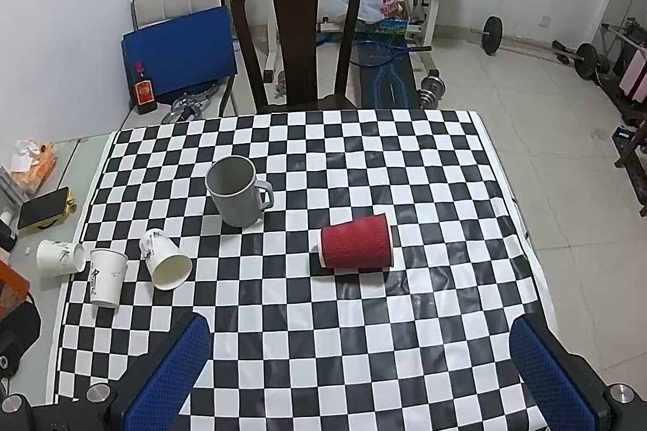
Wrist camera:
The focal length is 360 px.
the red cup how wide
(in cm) 11.3
